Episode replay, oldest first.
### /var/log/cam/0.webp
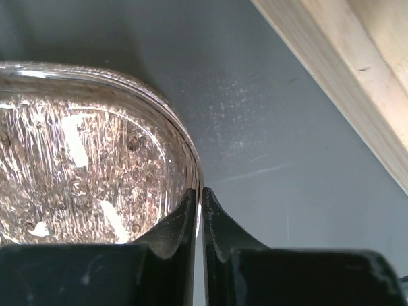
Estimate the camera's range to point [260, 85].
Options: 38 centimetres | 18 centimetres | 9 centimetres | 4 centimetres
18 centimetres
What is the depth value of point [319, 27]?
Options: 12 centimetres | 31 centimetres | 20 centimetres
12 centimetres
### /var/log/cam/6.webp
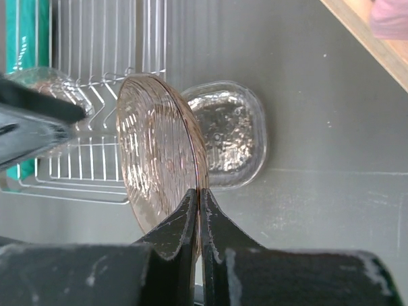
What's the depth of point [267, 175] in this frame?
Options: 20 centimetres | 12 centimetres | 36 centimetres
36 centimetres
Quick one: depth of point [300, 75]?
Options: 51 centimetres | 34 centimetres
34 centimetres
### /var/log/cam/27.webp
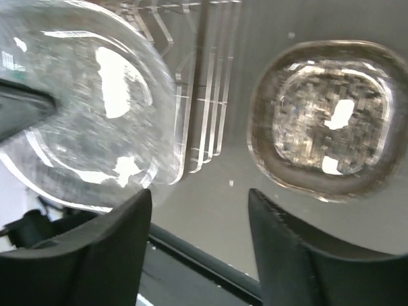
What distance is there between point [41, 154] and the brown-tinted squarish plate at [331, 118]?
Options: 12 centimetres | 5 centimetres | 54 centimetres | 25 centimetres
25 centimetres
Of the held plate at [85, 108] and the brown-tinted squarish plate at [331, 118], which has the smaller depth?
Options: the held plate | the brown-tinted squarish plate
the held plate
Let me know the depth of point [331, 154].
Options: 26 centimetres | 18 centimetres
26 centimetres
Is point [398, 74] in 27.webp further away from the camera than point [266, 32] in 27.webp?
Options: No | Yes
No
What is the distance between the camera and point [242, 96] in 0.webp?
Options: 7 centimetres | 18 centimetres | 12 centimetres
18 centimetres
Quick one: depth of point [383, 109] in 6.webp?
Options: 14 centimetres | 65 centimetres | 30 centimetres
30 centimetres
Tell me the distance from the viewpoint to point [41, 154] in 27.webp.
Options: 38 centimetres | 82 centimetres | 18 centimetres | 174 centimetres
18 centimetres
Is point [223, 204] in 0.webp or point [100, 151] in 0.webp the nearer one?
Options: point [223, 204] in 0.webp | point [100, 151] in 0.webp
point [100, 151] in 0.webp
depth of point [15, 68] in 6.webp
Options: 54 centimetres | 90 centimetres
54 centimetres
